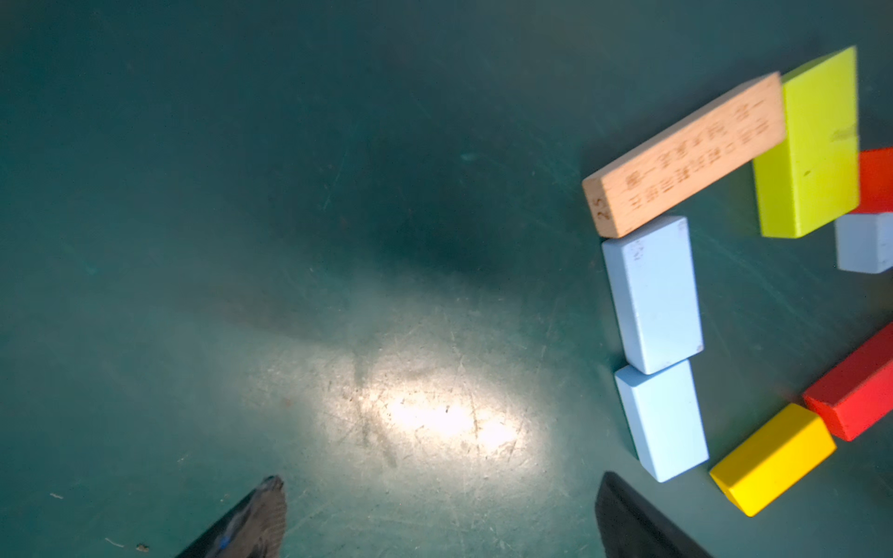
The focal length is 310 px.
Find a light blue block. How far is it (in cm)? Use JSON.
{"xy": [646, 258], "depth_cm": 12.7}
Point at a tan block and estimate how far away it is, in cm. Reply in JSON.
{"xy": [736, 129], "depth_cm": 11.8}
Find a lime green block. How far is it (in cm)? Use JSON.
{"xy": [807, 171], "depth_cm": 12.5}
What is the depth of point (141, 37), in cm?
10.1
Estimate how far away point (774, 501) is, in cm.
19.7
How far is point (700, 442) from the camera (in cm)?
15.7
